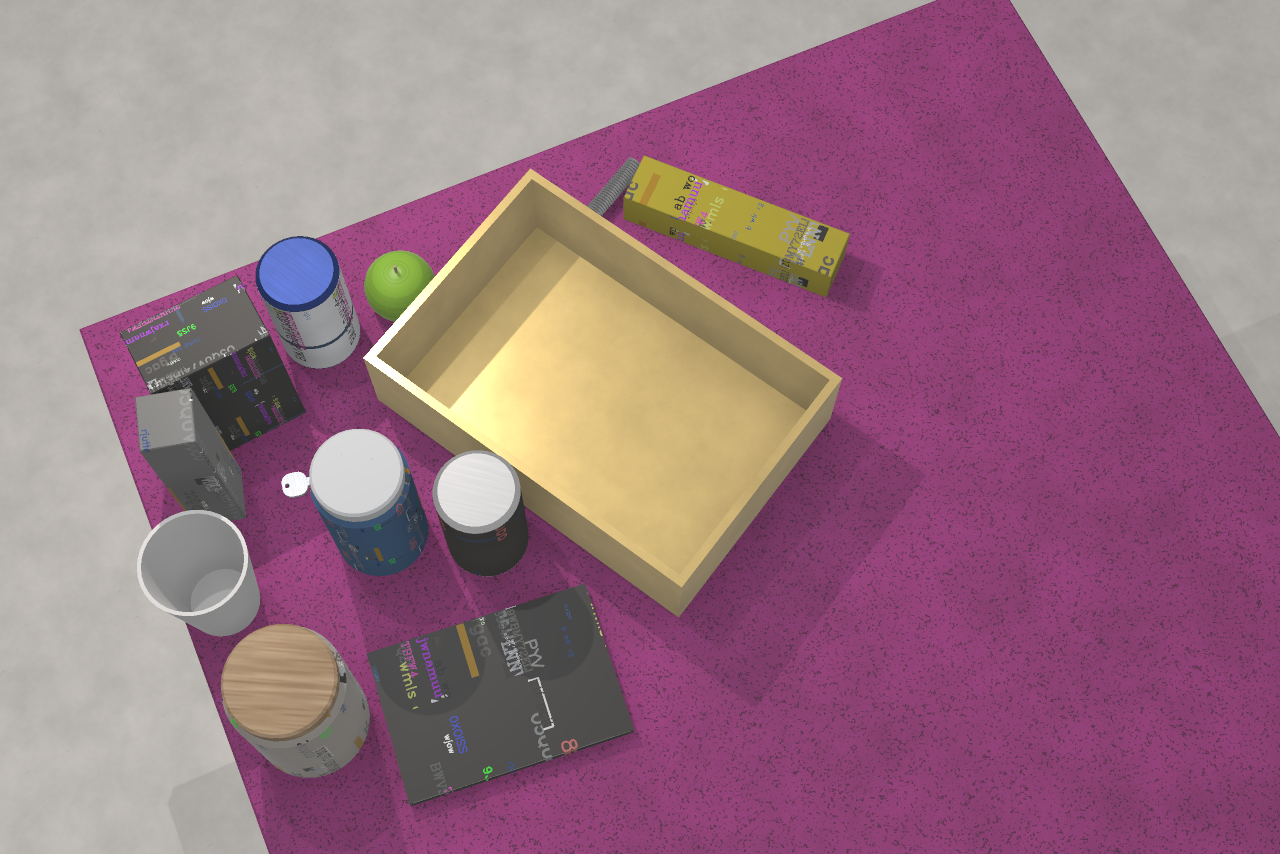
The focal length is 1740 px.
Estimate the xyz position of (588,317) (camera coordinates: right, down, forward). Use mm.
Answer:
(-44, -93, 1482)

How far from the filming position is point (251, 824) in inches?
81.18

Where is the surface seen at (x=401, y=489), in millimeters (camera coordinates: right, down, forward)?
(-175, 46, 1279)

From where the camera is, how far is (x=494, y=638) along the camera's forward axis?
1.371m

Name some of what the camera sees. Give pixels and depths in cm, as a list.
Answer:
- jar (368, 501): 126.6 cm
- key (295, 484): 142.6 cm

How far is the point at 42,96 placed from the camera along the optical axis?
242.0 centimetres

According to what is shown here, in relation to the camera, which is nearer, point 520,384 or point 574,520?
point 574,520

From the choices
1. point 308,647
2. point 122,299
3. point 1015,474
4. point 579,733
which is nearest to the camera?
point 308,647

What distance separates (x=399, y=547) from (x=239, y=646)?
164mm

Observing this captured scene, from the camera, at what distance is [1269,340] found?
2297 mm

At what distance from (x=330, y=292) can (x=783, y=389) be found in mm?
379

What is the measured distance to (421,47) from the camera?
2.452 meters

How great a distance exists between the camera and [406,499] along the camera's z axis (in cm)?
129.1

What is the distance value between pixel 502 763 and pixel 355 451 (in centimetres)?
26.8

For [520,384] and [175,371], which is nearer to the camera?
[175,371]

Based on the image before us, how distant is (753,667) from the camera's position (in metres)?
1.376

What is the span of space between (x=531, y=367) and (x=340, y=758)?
36.2 cm

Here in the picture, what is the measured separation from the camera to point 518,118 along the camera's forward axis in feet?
7.913
